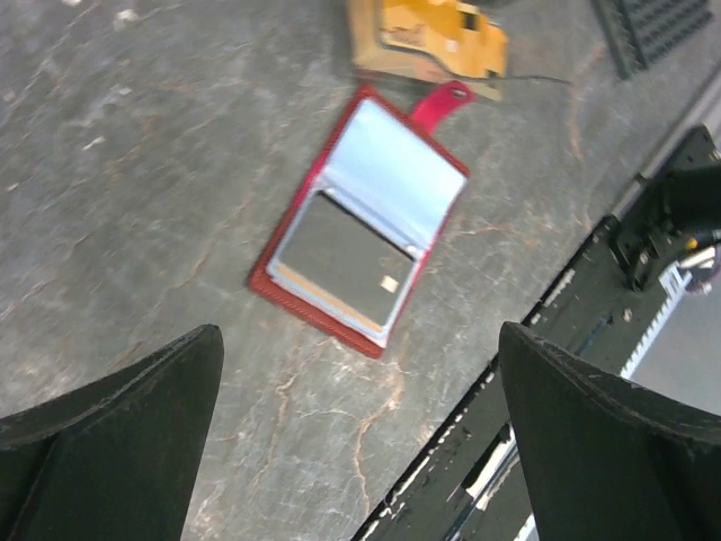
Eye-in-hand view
Of the surface at (612, 459) and the dark card at pixel (341, 259), the lower depth value goes to the surface at (612, 459).
From the viewpoint of this photo, the surface at (509, 51) is 40 centimetres away.
In this image, the depth of the surface at (412, 328) is roughly 35 centimetres.
The surface at (29, 425) appears at a camera distance of 8 centimetres.
In camera coordinates, the surface at (459, 148) has a depth of 37 centimetres.
Straight-line distance, the surface at (465, 145) to the dark card at pixel (341, 259): 14 centimetres.
The distance from the camera to the surface at (465, 145) is 37 centimetres.
